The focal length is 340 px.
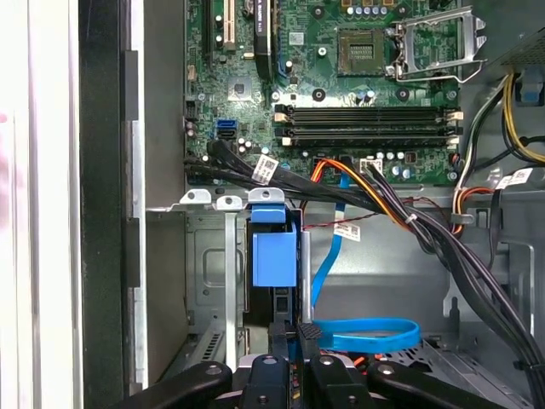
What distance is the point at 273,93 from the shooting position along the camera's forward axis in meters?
0.30

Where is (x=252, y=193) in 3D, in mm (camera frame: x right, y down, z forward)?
(-9, -8, 163)

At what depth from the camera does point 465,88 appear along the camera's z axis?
1.024 feet

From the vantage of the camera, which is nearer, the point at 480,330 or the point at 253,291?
the point at 253,291

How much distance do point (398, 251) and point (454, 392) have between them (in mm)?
236

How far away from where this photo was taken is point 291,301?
0.552 ft

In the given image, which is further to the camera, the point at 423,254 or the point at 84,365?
the point at 423,254

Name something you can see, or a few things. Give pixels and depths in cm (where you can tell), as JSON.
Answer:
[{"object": "disk", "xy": [274, 255], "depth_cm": 16.4}, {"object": "flat cable", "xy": [362, 335]}, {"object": "motherboard", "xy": [358, 84], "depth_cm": 30.3}, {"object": "circuit board", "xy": [341, 95], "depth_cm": 30.4}, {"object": "drive cage", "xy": [213, 273], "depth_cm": 32.0}]

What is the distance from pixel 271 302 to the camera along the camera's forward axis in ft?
0.55

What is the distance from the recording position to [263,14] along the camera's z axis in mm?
235

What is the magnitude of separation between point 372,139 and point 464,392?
0.711 ft

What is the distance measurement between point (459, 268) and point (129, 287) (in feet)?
0.64

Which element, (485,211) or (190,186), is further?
(190,186)

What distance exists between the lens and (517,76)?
289 mm

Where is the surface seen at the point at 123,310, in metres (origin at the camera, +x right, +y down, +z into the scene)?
(-0.066, 0.045, 0.150)

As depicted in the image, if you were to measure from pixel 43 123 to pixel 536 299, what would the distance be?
43.4 cm

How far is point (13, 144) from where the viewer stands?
1.078ft

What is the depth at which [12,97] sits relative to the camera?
12.92 inches
